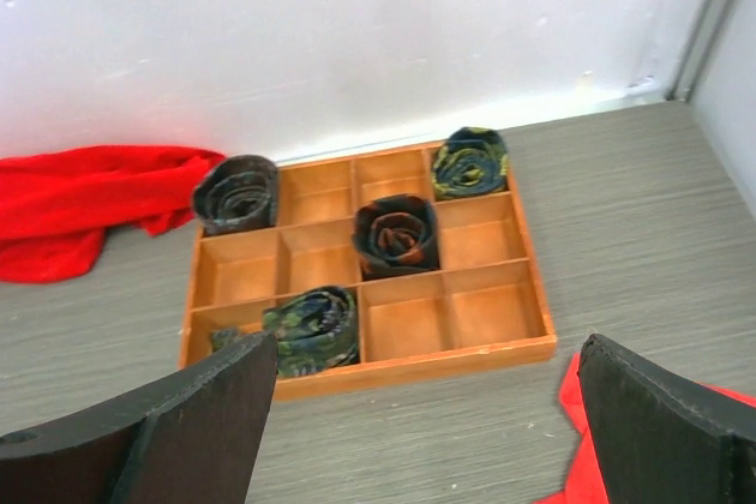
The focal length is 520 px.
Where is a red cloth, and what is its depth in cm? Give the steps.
Location: (25, 210)
Edge pixels: (67, 151), (85, 273)
Apparent size = √((85 - 67)² + (273 - 151)²) = 123 px
Actual size ≈ 13.5 cm
Depth = focal length × actual size / apparent size = 520 × 13.5 / 123 = 57.1 cm
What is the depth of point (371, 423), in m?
0.48
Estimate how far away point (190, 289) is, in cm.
51.2
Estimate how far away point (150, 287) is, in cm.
57.6
